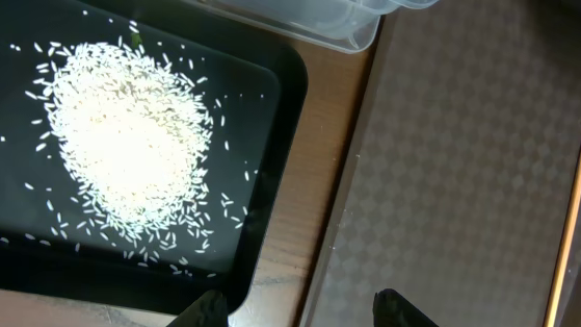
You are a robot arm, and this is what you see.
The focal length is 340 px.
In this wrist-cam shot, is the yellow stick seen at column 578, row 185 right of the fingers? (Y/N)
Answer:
Y
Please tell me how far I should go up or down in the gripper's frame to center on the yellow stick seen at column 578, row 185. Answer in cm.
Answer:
Down 7.1 centimeters
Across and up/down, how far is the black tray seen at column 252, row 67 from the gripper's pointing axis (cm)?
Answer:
Left 3.2 centimeters, up 4.3 centimeters
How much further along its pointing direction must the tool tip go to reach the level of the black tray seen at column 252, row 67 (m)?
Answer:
Around 0.185 meters
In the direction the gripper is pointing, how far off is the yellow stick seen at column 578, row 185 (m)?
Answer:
Around 0.227 meters
